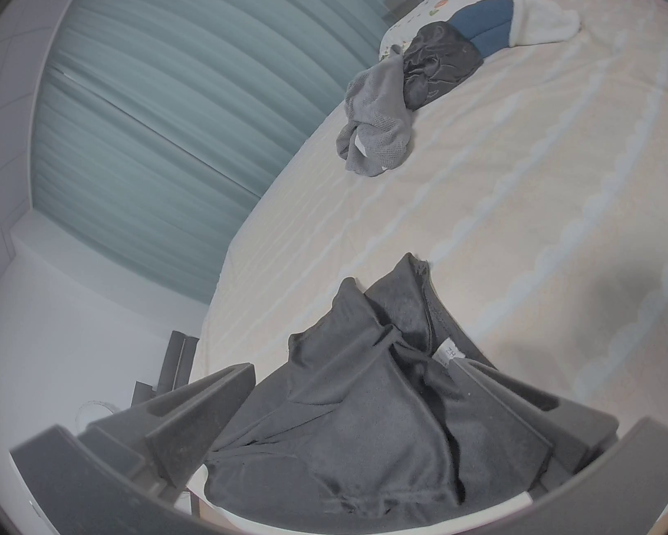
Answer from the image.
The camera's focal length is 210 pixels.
Need depth of pixel (360, 104) from the camera. [cm] Digits only.
28.8

Need depth of pixel (381, 178) from the camera. [cm] Digits only.
31.1

Need depth of pixel (193, 297) from the camera. [cm] Digits only.
230.7

Need depth of pixel (444, 124) from the camera. [cm] Digits only.
24.7

Need depth of pixel (304, 220) from the camera. [cm] Digits only.
48.0

Need depth of pixel (187, 337) from the camera. [cm] Digits only.
201.9

how far away is pixel (500, 90) from the camera in this shot
[cm] Digits only.
18.1

